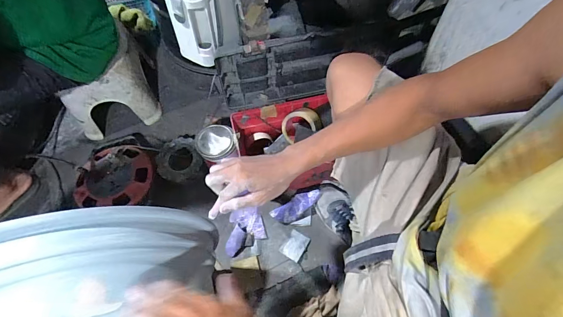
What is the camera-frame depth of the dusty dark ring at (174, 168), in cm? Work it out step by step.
Edges: (155, 160), (203, 160)
Actual size across the view ≈ 13.3 cm
Size in the image = 203 - 155 = 48 px
Focal length ≈ 300 px
Depth = focal length × actual size / size in the image = 300 × 13.3 / 48 = 83.1 cm
